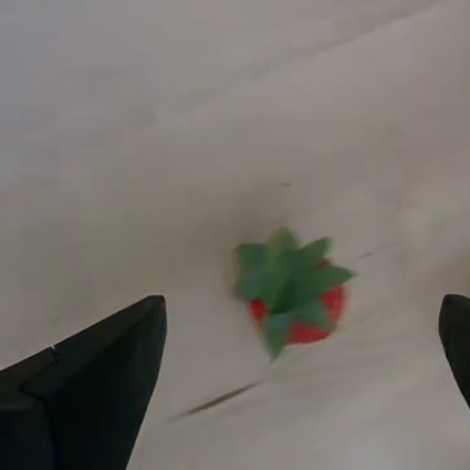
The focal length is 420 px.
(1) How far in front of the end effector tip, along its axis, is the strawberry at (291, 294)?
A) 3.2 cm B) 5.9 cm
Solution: A
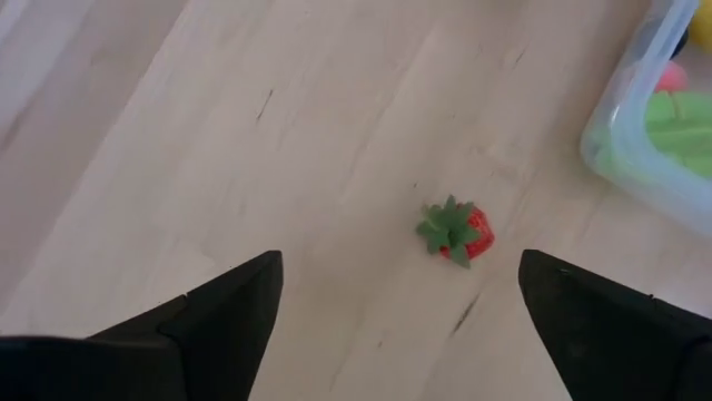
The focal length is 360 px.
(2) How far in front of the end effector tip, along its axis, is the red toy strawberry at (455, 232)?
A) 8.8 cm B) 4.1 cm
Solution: A
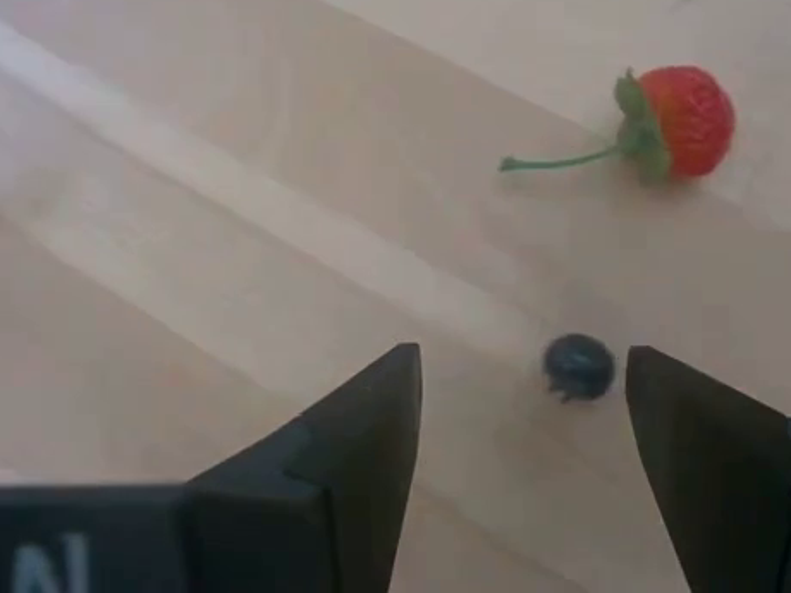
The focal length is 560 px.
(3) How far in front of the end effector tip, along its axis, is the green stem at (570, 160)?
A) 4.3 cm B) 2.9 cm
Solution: A
